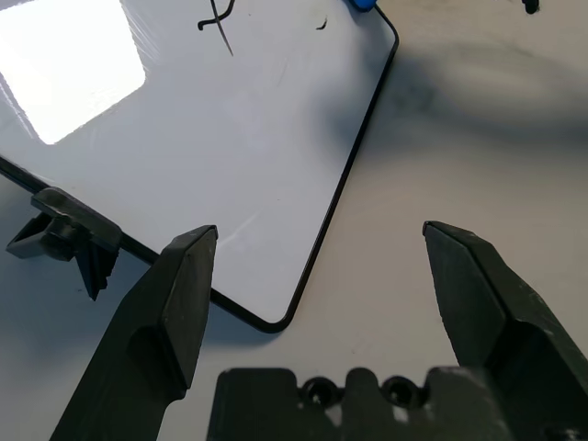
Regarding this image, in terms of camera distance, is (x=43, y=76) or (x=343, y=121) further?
(x=343, y=121)

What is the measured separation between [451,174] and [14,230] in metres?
0.13

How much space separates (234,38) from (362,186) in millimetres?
55

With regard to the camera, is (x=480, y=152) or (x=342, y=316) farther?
(x=480, y=152)

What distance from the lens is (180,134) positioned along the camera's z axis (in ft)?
0.26

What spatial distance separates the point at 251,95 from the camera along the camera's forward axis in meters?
0.09

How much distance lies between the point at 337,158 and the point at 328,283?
39mm

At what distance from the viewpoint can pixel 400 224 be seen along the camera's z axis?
10.4cm

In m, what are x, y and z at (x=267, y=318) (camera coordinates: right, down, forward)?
(-0.006, 0.022, 0.082)

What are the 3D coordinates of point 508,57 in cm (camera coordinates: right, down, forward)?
(8.8, -6.8, 14.9)

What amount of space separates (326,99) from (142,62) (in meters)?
0.06

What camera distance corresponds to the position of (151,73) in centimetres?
7.6

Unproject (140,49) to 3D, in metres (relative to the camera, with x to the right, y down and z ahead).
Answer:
(-0.032, -0.036, 0.076)

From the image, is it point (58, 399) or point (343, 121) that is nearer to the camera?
point (58, 399)

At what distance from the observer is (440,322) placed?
88mm

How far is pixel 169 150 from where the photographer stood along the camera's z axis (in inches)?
2.97

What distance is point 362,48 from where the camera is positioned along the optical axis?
0.14 m

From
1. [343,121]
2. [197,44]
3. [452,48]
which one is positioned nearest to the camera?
[197,44]

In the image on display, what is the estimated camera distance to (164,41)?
0.263ft

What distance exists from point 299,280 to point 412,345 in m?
0.03

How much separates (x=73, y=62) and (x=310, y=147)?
0.06m

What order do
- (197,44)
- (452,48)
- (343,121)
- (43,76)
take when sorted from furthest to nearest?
1. (452,48)
2. (343,121)
3. (197,44)
4. (43,76)

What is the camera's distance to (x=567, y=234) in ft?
0.34
